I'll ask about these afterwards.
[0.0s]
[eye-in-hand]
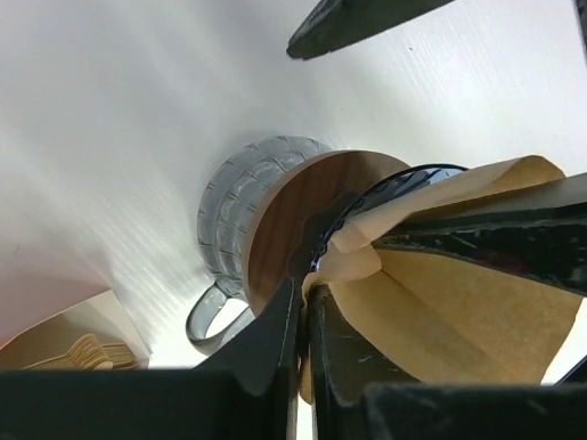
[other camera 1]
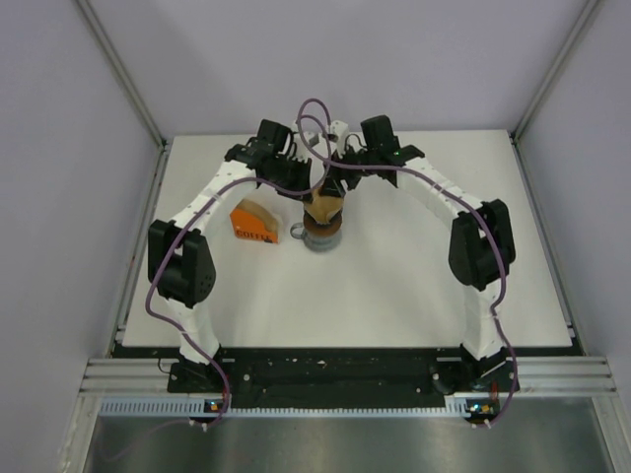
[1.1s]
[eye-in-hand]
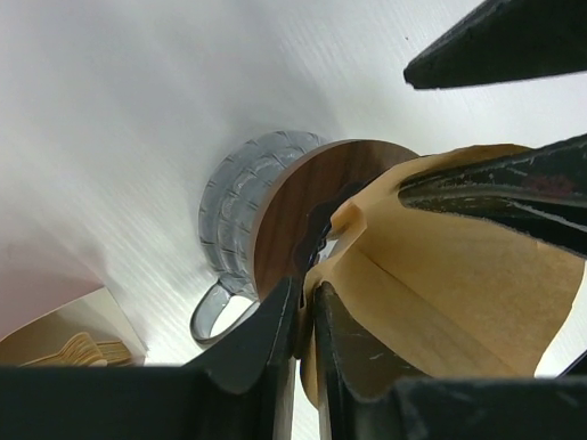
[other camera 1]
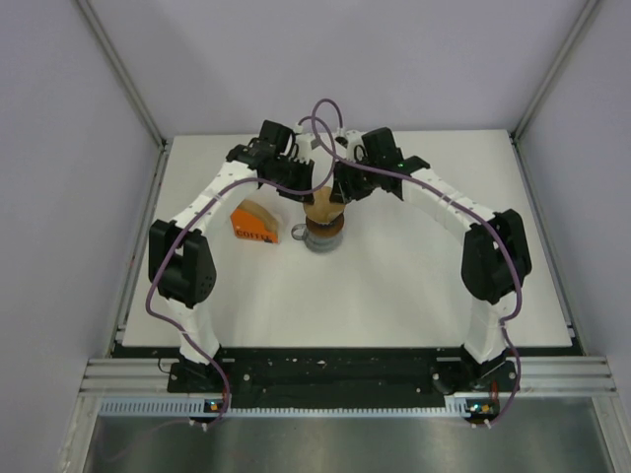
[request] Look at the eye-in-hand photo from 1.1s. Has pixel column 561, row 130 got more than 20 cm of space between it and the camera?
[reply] Yes.
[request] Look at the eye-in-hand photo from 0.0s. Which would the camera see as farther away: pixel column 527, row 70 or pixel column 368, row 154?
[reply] The more distant is pixel column 527, row 70.
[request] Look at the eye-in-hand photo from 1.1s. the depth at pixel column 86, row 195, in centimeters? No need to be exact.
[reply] Roughly 25 cm.
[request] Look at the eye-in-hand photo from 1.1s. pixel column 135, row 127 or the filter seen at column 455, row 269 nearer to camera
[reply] The filter seen at column 455, row 269 sits closer.
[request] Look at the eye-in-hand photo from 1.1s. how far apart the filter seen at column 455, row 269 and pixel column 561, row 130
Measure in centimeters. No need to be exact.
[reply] 25 cm or so.
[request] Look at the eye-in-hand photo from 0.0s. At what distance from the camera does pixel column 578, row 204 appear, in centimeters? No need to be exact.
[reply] 8 cm or so.
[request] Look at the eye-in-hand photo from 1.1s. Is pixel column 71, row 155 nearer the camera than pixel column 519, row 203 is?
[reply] No.
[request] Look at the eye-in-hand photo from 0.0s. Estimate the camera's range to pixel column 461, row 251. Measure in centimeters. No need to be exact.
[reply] It's about 10 cm away.
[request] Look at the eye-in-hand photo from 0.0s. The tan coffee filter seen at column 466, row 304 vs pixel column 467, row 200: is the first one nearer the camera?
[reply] No.
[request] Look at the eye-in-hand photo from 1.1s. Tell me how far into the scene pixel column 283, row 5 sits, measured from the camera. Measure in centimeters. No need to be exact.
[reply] 27 cm, roughly.
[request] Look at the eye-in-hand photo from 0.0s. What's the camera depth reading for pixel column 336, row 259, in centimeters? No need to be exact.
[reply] Close to 13 cm.
